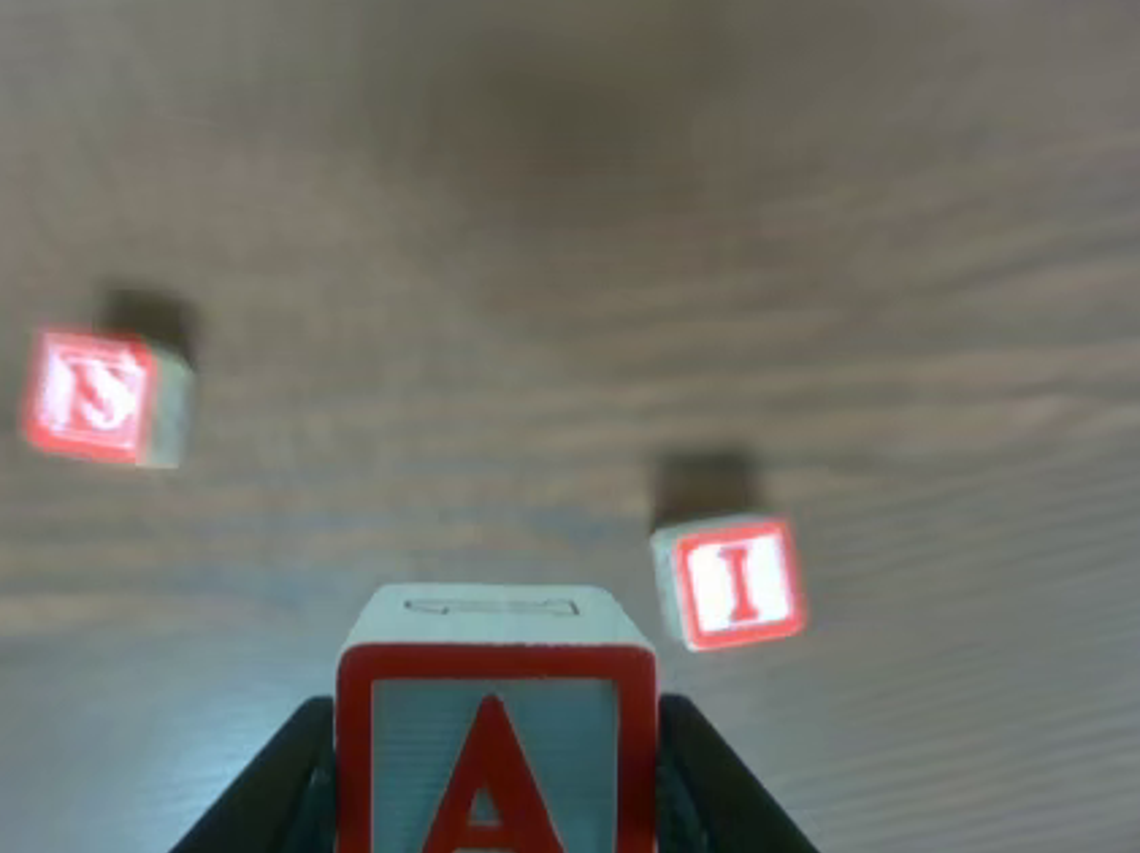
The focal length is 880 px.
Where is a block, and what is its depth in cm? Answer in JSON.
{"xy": [496, 675], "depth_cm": 7.9}
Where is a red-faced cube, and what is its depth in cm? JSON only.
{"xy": [106, 402], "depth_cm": 22.8}
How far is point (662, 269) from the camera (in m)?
0.262
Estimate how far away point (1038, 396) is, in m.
0.261
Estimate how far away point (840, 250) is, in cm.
26.3
